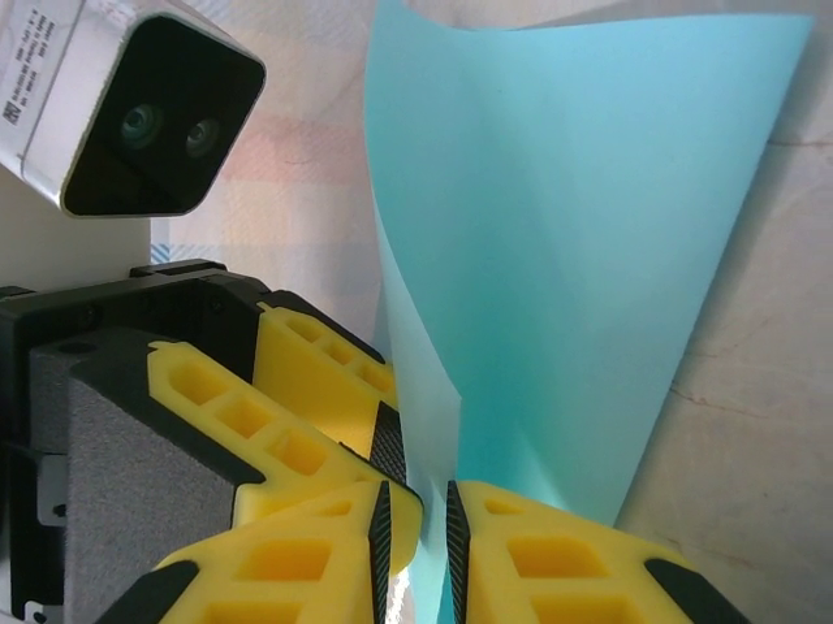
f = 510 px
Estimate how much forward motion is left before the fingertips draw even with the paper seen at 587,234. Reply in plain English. The gripper's remaining advance to be level with the paper seen at 587,234 is 0.019 m.
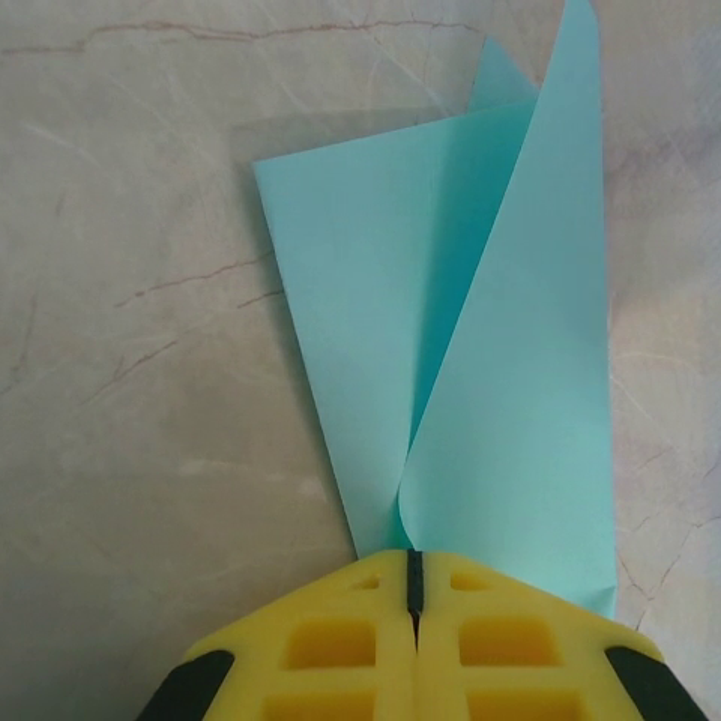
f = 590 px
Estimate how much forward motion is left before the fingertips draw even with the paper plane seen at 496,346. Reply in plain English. The gripper's remaining advance to be level with the paper plane seen at 496,346 is 0.028 m.
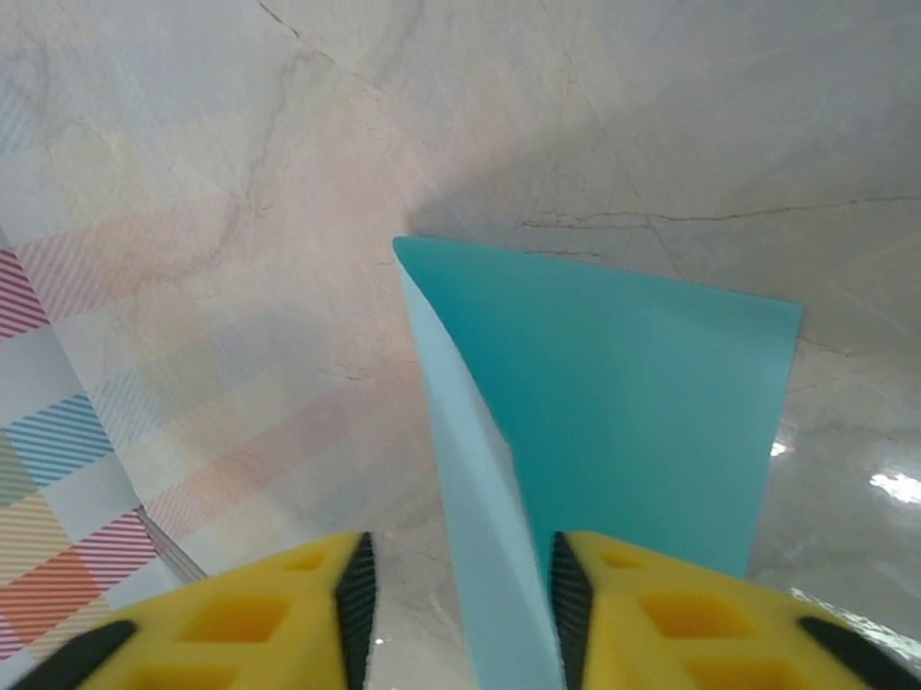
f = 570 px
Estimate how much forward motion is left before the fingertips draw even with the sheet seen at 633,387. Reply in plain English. The gripper's remaining advance to be level with the sheet seen at 633,387 is 0.040 m.
